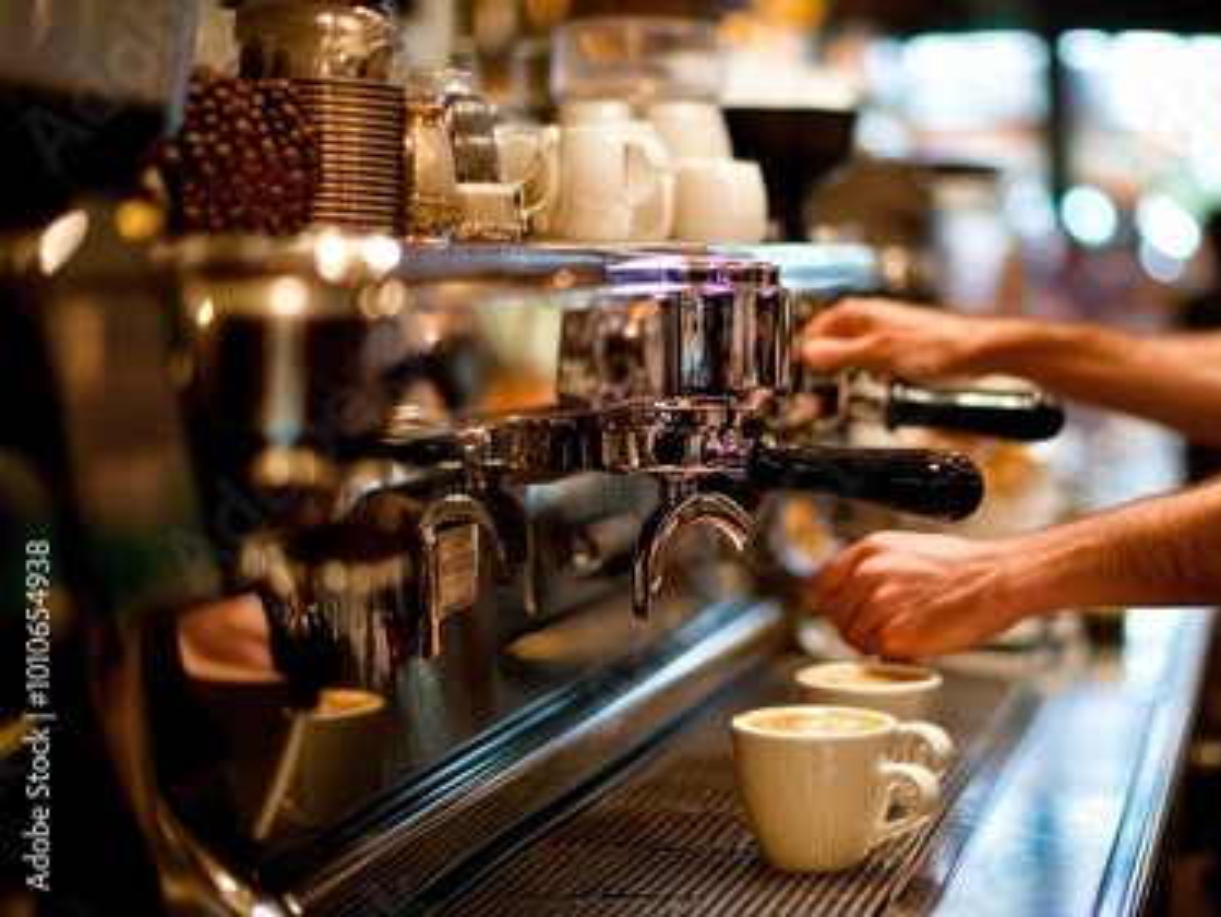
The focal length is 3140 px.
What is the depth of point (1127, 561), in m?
1.719
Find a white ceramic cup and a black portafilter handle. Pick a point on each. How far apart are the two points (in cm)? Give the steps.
White ceramic cup: pixel (829, 784), depth ≈ 156.4 cm
Black portafilter handle: pixel (872, 476), depth ≈ 154.4 cm
Difference across the image ≈ 15.5 cm
Depth difference = 156.4 - 154.4 = 2.0 cm
Straight-line distance = √(difference across the image² + depth difference²) = √(15.5² + 2.0²) = 15.6 cm
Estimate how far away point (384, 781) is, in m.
1.553
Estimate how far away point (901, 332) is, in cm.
208.1
